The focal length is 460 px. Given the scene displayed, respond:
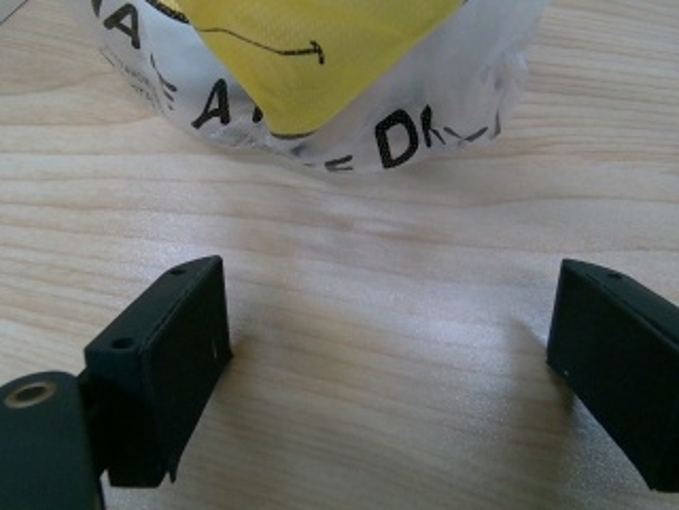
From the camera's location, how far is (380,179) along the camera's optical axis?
0.127 metres

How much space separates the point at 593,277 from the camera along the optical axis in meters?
0.078

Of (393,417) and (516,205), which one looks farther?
(516,205)

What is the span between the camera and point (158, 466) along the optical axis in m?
0.066

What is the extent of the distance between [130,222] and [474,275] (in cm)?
8.9

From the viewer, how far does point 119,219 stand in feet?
0.400

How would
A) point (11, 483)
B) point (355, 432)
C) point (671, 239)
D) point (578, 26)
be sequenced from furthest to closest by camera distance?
point (578, 26) > point (671, 239) > point (355, 432) > point (11, 483)

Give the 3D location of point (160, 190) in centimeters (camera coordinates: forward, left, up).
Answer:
(12.7, 4.9, 1.8)

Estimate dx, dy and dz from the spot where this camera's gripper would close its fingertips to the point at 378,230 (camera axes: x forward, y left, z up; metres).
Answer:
(0.007, 0.001, 0.013)

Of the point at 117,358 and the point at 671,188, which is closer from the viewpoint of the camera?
the point at 117,358

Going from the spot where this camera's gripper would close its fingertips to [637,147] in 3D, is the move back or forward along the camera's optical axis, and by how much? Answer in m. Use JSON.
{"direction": "forward", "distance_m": 0.020}

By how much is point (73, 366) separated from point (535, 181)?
4.88 inches

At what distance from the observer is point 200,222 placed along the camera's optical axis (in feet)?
0.398

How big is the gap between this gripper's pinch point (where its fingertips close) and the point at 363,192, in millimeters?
27

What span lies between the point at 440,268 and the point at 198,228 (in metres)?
0.063

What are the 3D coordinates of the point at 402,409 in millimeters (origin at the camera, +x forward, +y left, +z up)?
(97, -13, -32)

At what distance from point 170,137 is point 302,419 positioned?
0.295ft

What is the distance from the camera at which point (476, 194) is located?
0.124 meters

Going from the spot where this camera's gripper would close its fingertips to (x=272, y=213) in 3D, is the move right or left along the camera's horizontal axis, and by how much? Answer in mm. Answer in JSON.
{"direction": "left", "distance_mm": 29}

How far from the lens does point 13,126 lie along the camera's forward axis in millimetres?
140

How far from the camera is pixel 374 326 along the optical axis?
0.348 feet

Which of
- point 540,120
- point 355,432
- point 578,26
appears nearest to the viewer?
point 355,432

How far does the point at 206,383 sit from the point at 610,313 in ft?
0.225

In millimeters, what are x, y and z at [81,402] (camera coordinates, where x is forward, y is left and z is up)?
(57, 32, -18)

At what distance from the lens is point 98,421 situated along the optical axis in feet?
0.201

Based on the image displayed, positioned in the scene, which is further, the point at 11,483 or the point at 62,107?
the point at 62,107

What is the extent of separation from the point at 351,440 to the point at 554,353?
4.7 cm
